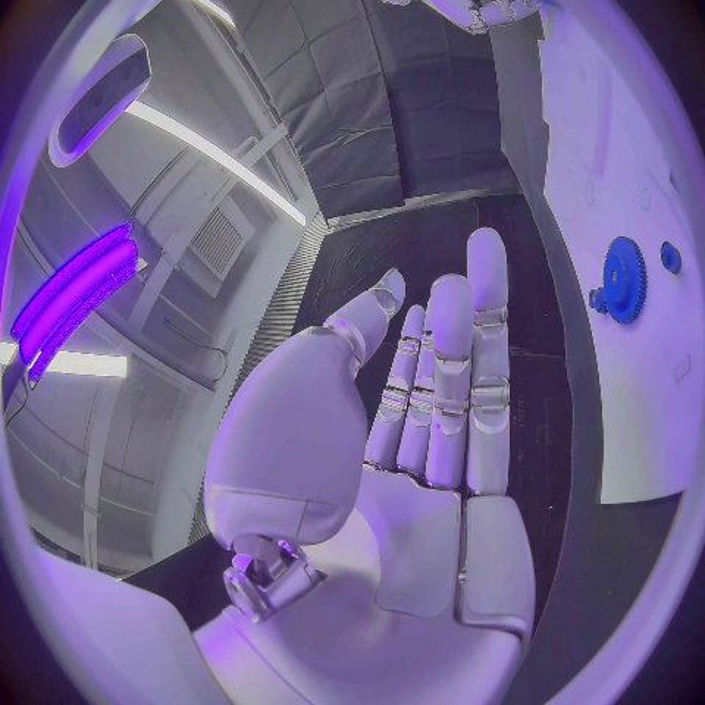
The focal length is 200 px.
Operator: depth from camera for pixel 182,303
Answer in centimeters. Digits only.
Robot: 133.0
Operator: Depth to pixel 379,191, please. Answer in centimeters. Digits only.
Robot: 113.4
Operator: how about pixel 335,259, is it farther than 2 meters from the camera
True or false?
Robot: False.
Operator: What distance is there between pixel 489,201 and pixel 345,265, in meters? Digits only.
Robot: 0.919
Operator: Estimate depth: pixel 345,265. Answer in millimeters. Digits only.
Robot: 1156
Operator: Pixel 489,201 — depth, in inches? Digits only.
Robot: 33.9
